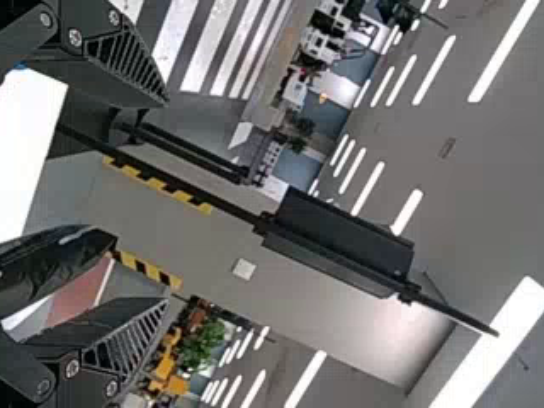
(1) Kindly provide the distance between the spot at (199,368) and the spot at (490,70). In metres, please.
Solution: I get 7.09 metres.
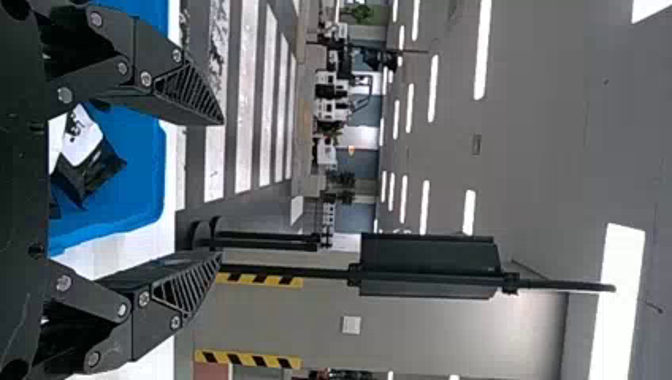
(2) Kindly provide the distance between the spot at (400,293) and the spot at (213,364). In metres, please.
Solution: I get 1.84 metres.
